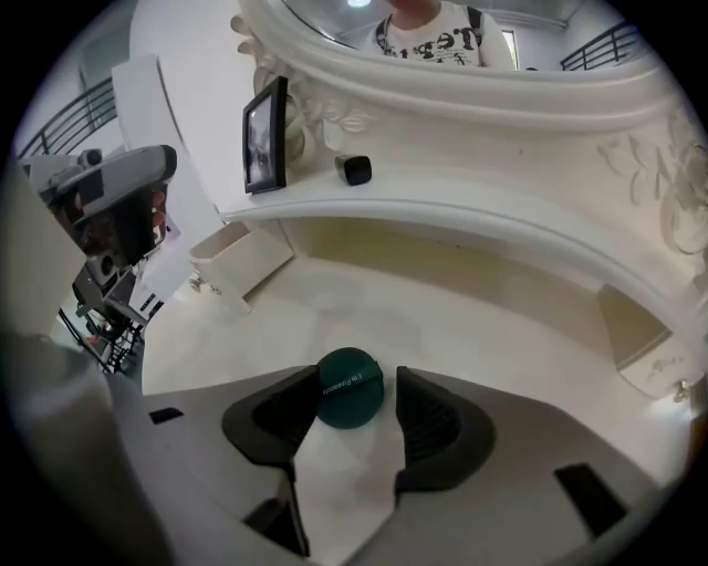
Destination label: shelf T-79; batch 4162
(1) What is the depth value of pixel (436, 282), in centimeters? Round it.
Solution: I'd say 16 centimetres.
(2) Less than 5 centimetres from the camera: is that where the dark-green round compact at (350, 387) is? Answer yes or no.
Solution: No.
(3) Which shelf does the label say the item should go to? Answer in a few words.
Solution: Shelf T-79
(4) For pixel (239, 153) and pixel (280, 263), which is farther from the camera?
Solution: Pixel (239, 153), it's more distant.
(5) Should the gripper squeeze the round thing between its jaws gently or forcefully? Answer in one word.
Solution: Gently
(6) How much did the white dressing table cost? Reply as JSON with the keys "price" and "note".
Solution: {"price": null, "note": "The photo can't show what the table cost."}
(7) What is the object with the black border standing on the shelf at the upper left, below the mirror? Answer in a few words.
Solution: A small picture frame
